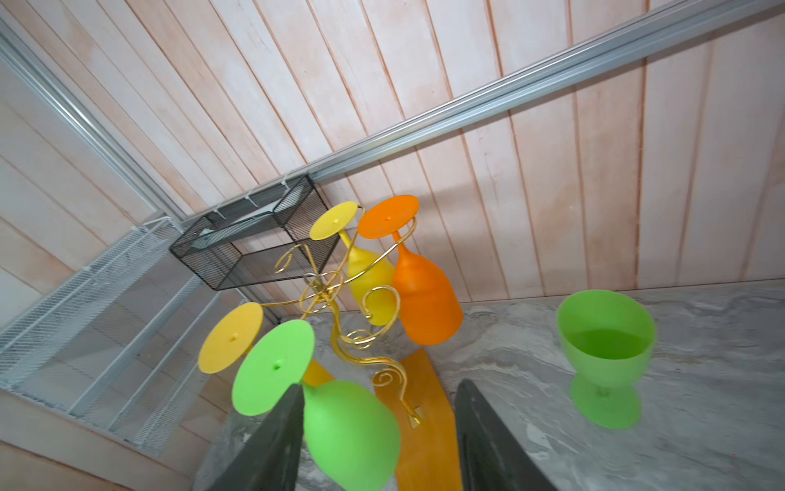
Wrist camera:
I need the approach-axis distance from the fingertips to the yellow disc at x=233, y=334. Give it in millimetres. Leave out the unit. 160
Say whether the arm needs to shift left or right to align with the yellow disc at x=233, y=334. left
